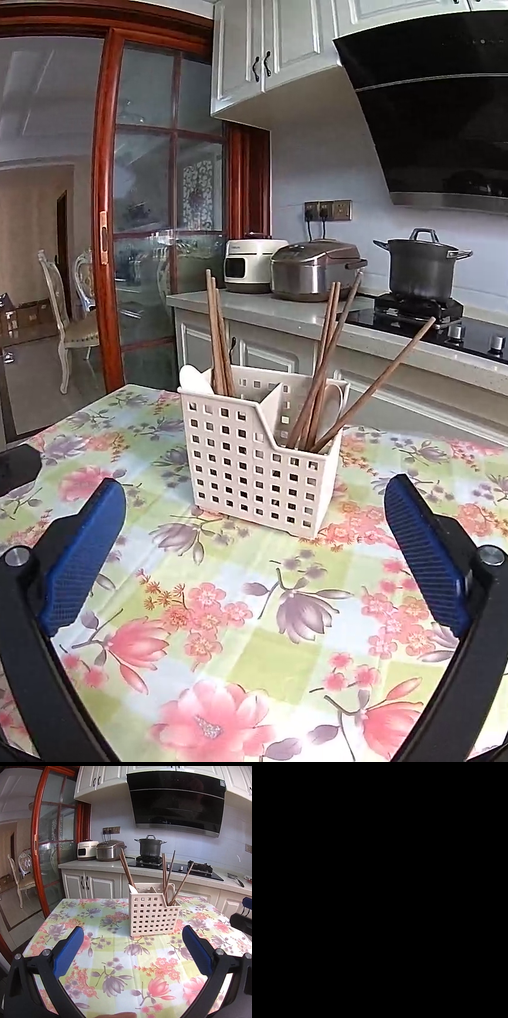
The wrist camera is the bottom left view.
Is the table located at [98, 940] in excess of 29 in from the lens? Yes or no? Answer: no
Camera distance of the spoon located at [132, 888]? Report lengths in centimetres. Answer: Maybe 30.1 cm.
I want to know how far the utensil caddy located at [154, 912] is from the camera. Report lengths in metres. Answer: Somewhere near 0.317 m.
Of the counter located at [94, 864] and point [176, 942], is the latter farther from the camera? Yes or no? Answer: no
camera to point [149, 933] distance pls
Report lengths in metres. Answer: Somewhere near 0.349 m.
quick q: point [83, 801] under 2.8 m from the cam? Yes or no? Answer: yes
